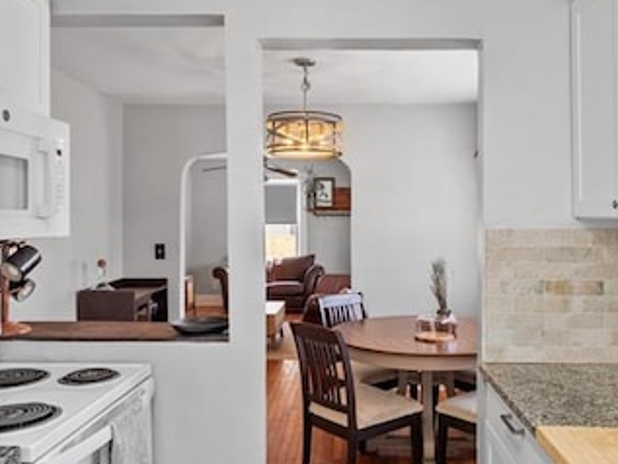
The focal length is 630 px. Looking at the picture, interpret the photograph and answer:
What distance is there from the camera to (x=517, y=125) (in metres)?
2.15

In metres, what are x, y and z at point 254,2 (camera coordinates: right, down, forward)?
(-0.18, -0.79, 2.21)

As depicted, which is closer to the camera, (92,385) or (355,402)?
(92,385)

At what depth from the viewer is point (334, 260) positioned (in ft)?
26.2

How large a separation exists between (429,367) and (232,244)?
4.76 feet

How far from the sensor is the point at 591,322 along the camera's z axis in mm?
2129

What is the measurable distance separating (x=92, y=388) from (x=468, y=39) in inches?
65.9

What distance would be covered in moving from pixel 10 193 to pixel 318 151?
2.91m

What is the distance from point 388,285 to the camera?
239 inches

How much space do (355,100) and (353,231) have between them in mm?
1228

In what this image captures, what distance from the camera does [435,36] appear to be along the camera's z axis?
2.17 metres

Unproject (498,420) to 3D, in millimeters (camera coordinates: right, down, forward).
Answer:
(606, 600, 1976)

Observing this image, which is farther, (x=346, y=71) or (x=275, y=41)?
(x=346, y=71)

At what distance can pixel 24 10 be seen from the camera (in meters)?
2.05

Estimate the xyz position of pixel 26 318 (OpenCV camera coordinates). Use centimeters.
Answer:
(-177, 55, 408)

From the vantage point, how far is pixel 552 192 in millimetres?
2152

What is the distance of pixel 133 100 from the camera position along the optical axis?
19.6ft

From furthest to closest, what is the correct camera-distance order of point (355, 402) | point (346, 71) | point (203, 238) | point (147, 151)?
point (203, 238) → point (147, 151) → point (346, 71) → point (355, 402)

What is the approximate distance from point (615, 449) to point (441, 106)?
498 cm

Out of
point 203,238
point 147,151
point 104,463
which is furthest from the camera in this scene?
point 203,238

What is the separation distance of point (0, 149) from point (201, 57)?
2870 mm

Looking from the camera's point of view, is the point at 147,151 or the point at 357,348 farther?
the point at 147,151

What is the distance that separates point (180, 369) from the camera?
2241 millimetres
